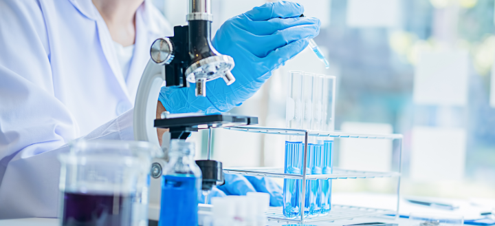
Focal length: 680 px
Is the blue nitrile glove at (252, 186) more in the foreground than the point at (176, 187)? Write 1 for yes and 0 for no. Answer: 0
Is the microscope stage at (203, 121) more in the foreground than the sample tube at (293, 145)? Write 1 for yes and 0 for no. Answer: 1
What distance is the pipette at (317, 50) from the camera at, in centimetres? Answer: approximately 73.4 centimetres
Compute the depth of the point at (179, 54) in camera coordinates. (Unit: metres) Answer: approximately 0.600 metres
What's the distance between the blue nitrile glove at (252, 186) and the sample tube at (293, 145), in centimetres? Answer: approximately 11.5 centimetres
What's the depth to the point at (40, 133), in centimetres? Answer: approximately 76.9 centimetres
